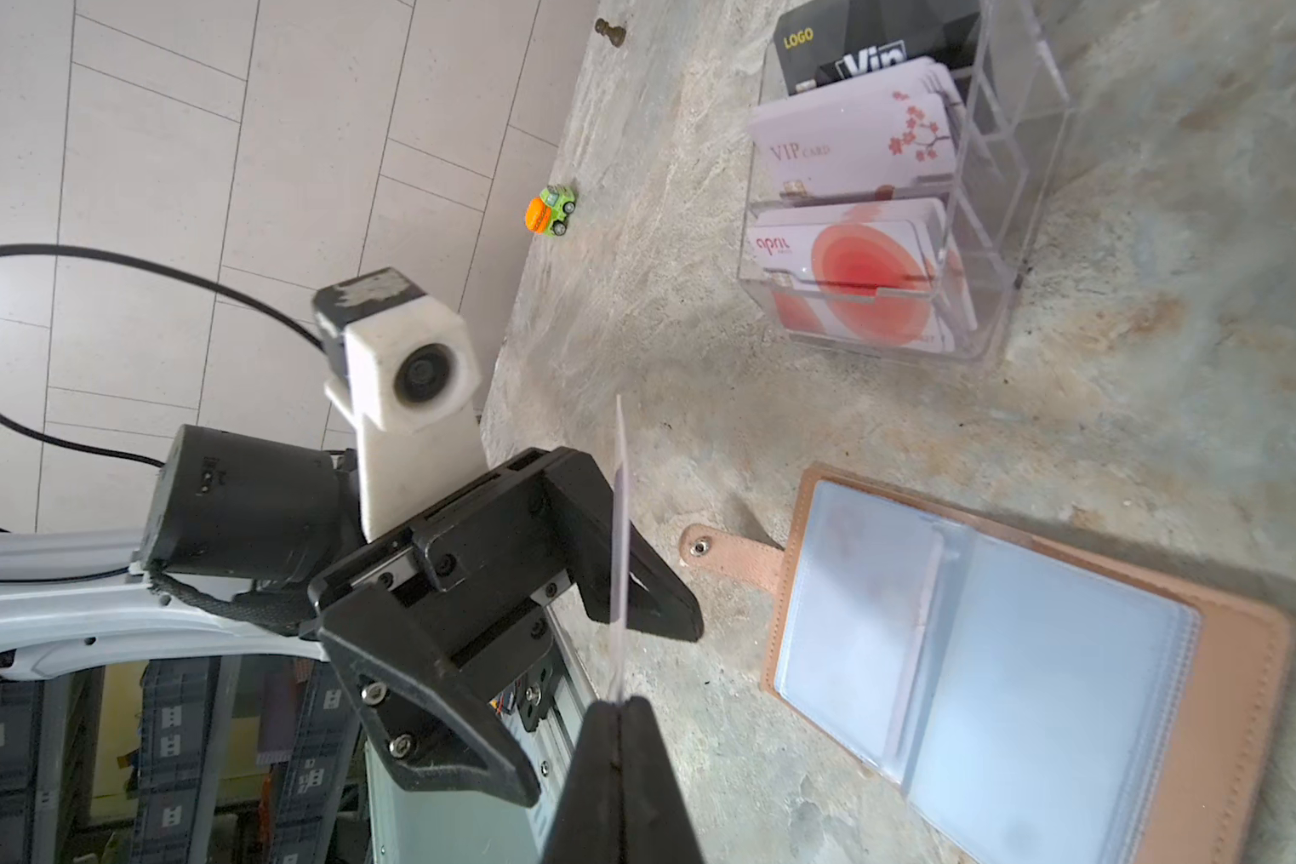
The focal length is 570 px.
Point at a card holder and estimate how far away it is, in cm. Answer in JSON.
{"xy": [1244, 674], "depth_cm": 15.0}
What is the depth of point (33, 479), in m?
0.63
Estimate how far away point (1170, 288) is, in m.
0.18
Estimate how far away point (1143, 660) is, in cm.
16.5
